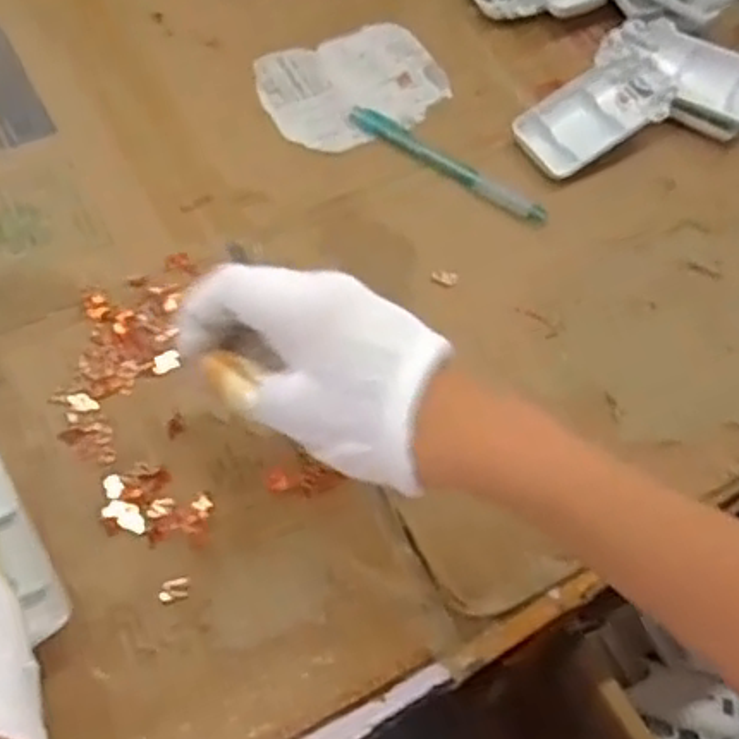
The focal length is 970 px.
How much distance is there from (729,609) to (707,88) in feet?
1.161

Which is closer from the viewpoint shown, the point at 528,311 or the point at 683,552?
the point at 683,552

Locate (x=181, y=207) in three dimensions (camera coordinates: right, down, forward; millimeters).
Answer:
(-105, -91, 529)

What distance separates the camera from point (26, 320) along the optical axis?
0.485m

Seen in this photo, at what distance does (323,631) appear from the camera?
1.505 ft

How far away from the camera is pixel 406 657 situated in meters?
0.461

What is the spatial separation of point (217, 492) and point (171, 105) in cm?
23.5

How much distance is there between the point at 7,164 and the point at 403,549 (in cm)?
30.0

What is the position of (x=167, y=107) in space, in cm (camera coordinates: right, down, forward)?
(-11.9, -15.5, 55.5)

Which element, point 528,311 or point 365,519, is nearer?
point 365,519

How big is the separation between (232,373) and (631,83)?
13.41 inches

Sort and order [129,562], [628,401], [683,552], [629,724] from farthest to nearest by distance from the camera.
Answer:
[629,724]
[628,401]
[129,562]
[683,552]

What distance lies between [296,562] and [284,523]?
0.019 metres

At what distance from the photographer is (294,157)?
0.557 metres

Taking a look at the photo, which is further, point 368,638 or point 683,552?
point 368,638

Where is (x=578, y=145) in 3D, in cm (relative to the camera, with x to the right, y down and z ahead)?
(12.1, -13.2, 58.0)

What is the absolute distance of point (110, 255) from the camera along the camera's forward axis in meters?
0.511

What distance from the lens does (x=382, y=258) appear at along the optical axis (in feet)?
1.756

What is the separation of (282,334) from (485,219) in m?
0.212

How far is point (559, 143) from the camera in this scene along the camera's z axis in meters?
0.581

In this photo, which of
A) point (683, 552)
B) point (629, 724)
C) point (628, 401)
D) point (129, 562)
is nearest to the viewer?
point (683, 552)

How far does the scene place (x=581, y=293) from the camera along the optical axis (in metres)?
0.559

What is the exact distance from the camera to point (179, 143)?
546 millimetres
